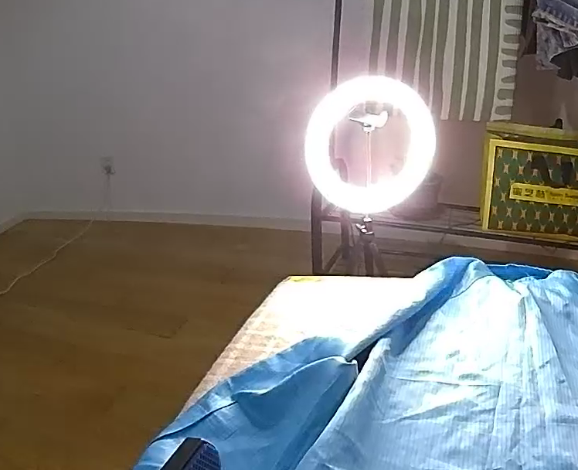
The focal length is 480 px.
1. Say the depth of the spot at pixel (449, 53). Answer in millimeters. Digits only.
1209
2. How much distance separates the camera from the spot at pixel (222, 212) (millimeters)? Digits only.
2155
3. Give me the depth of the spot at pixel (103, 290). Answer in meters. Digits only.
1.646
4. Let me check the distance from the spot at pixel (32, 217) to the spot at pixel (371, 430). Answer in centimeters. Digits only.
281.6
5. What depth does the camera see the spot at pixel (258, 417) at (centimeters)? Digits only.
56.4
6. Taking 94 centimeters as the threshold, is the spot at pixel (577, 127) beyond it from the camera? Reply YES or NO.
YES.
